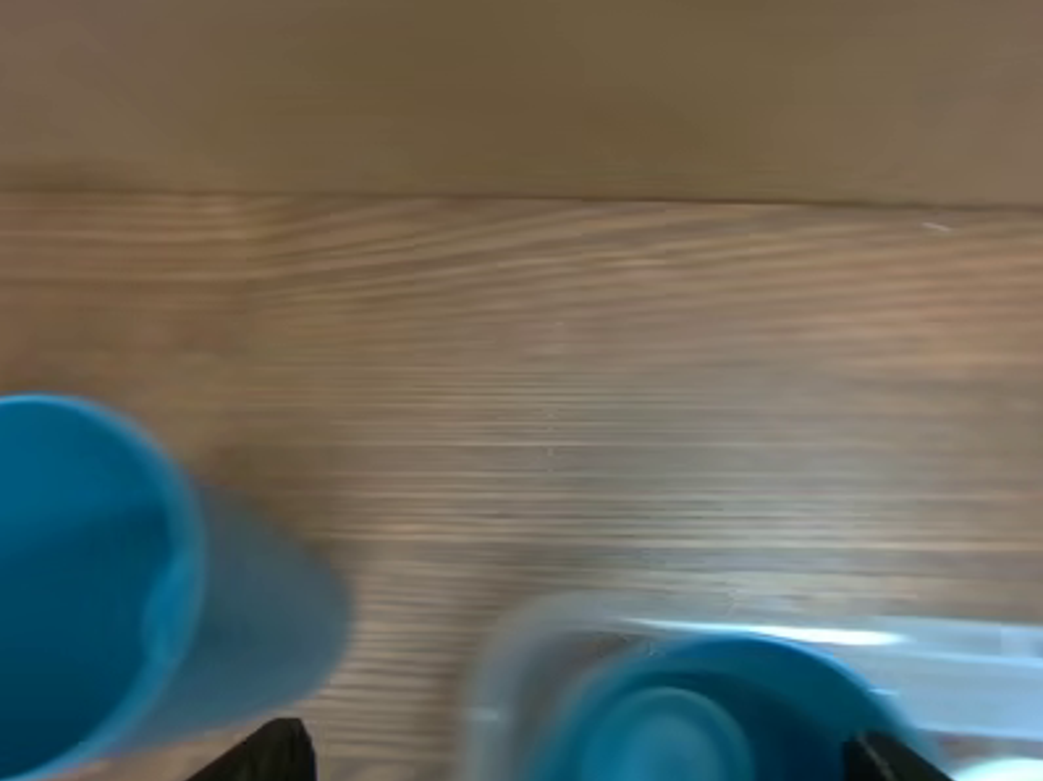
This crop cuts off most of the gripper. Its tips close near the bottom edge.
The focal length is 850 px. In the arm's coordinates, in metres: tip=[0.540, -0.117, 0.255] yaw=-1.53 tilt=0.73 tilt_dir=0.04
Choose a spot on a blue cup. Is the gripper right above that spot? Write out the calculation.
Blue cup: at (66, 617)
Where the gripper would land: (583, 717)
Gap right in the image ≈ -0.165 m
Gap up in the image ≈ 0.030 m
Image right, in the arm's axes = (cos(yaw), sin(yaw)) = (cos(-1.53), sin(-1.53)) = (0.041, -0.999)
Image up, in the arm's axes = (-sin(yaw), cos(yaw)) = (0.999, 0.041)
Move = gap right × image right + gap up × image up = -0.165 × (0.041, -0.999) + 0.030 × (0.999, 0.041) = (0.023, 0.166) m
Goal = tip + move = (0.540, -0.117) + (0.023, 0.166) = (0.563, 0.049) m
Distance to move = √(0.023² + 0.166²) = 0.168 m
Lined up (within 0.02 m)? 0.168 ≥ 0.02, so no
